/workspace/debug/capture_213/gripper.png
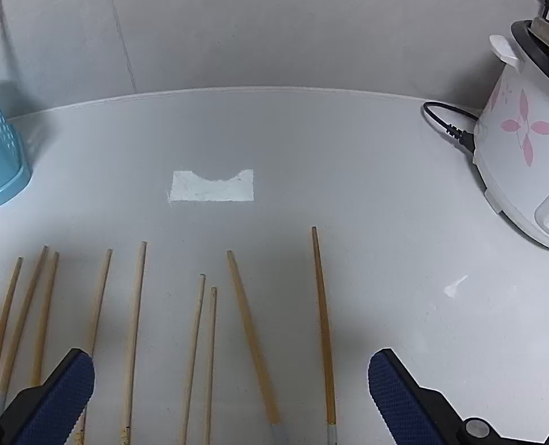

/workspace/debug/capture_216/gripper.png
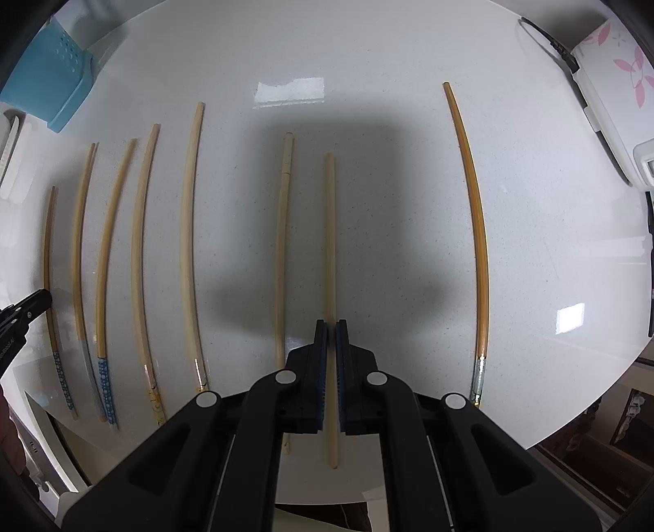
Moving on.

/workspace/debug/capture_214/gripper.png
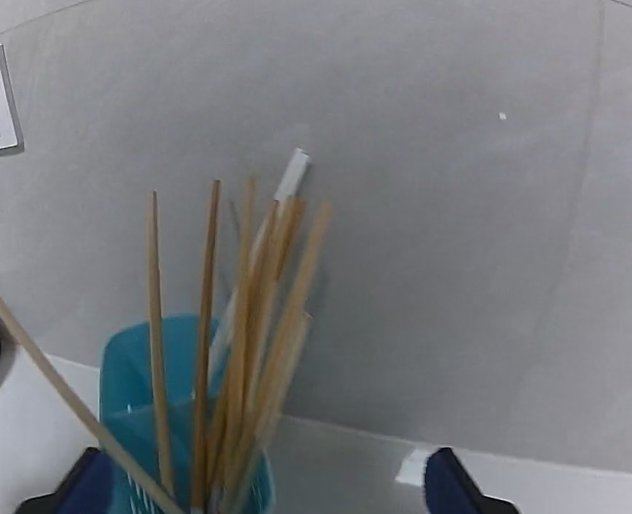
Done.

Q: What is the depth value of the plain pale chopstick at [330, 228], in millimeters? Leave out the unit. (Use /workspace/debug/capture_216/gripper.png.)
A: 121
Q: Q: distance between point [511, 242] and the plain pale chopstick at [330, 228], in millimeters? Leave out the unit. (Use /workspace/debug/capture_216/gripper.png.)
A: 112
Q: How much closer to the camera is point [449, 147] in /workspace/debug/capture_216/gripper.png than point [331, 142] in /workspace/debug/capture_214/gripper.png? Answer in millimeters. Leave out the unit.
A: 115
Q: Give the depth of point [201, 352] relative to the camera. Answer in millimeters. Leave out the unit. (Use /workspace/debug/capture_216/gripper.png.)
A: 117
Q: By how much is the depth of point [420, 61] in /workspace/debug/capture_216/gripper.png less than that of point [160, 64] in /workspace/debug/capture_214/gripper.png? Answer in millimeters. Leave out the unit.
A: 112
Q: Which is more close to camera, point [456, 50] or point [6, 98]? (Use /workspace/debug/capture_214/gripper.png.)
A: point [456, 50]
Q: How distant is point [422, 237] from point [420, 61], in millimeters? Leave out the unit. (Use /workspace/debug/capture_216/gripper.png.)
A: 131
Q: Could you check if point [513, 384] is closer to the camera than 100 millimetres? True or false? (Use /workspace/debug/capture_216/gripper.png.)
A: False.
